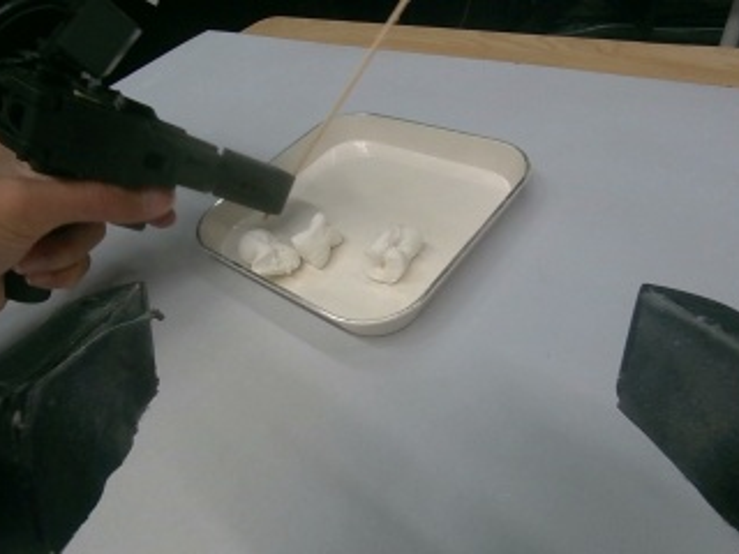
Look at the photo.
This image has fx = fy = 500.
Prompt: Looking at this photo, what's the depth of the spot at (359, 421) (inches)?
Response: Its depth is about 8.0 inches.

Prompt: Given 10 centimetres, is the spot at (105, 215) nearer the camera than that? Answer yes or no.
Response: no

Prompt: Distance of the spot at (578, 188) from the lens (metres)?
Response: Close to 0.279 metres.

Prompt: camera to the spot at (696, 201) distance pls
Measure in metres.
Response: About 0.256 metres from the camera.

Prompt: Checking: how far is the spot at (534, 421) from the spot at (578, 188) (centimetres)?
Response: Close to 14.4 centimetres.

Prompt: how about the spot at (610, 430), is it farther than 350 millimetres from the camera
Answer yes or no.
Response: no

